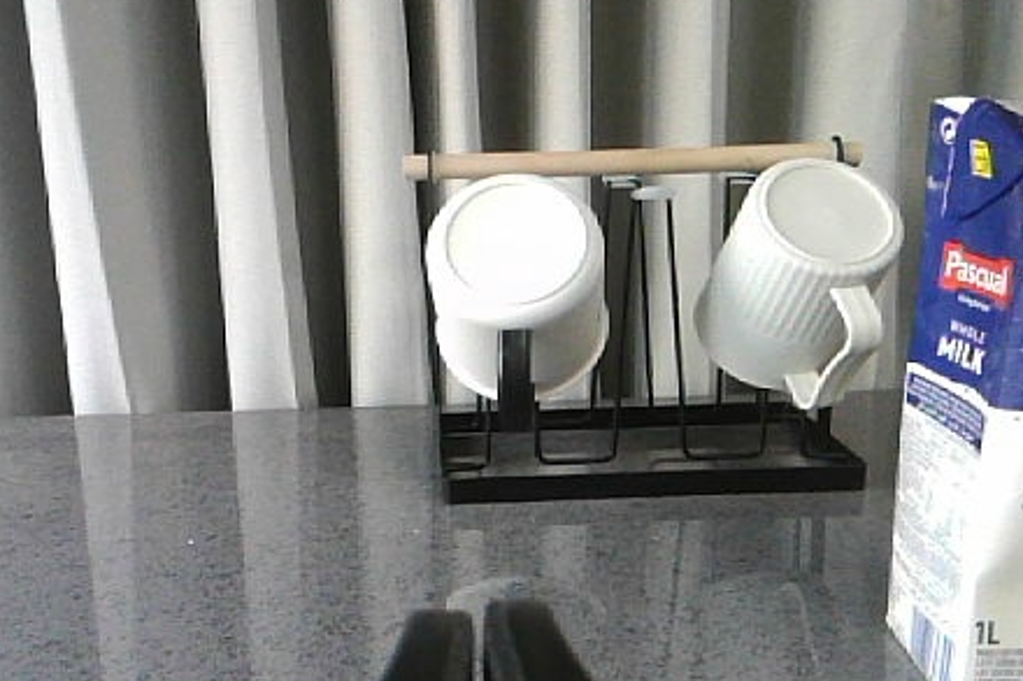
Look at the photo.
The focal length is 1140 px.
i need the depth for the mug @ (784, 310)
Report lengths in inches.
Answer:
21.6
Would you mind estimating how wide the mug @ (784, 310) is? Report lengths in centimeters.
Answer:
8.3
